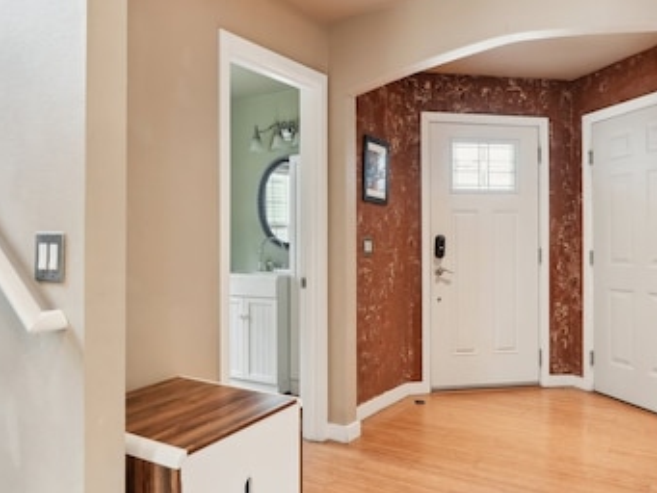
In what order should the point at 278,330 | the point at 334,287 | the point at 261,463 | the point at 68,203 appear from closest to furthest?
the point at 68,203 → the point at 261,463 → the point at 334,287 → the point at 278,330

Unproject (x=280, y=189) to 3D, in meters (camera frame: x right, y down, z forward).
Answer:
(-0.43, -0.49, 4.58)

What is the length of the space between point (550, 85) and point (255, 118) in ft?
8.08

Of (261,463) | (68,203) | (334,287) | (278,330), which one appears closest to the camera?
(68,203)

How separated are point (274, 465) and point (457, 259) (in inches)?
111

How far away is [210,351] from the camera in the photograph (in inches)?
94.8

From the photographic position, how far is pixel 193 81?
2.33 metres

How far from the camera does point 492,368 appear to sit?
433cm

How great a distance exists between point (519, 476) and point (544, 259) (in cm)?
208

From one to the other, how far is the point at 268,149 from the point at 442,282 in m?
1.83

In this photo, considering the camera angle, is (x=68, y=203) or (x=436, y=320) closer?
(x=68, y=203)

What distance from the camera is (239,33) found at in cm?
258

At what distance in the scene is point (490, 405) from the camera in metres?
3.92

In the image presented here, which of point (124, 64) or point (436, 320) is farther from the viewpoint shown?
point (436, 320)

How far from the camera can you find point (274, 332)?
4.01 metres

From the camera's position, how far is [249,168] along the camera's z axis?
4.72 metres

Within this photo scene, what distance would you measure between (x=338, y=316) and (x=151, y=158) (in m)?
1.51

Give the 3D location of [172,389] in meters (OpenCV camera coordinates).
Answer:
(-0.61, 0.56, 2.05)

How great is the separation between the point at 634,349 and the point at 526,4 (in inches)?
101

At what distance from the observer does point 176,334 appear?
2.24m

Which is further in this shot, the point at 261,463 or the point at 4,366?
the point at 261,463

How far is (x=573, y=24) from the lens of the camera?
2505 mm

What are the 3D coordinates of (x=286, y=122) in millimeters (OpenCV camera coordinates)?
(-366, -1040, 4437)
